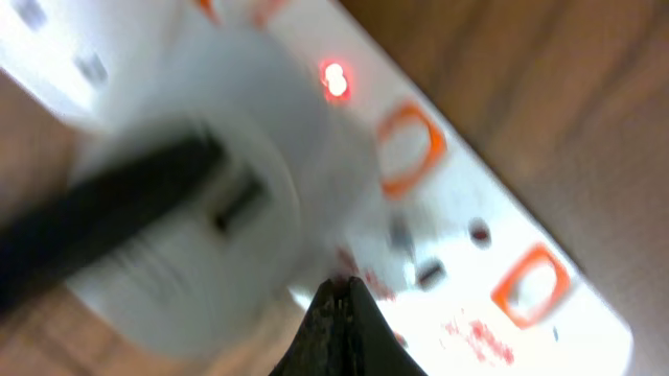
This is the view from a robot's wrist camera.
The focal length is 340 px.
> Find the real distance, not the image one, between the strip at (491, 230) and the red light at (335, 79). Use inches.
approx. 2.2 in
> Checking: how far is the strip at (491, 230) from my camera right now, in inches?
approx. 3.5 in
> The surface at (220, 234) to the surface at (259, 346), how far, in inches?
approx. 4.0 in
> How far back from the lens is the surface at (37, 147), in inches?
approx. 4.9 in
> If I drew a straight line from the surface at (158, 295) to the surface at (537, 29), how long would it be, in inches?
approx. 4.5 in
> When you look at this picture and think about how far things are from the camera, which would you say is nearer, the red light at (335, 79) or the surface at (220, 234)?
the surface at (220, 234)
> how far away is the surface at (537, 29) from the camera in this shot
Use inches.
approx. 3.7 in
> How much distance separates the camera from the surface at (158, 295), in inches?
approx. 2.6 in
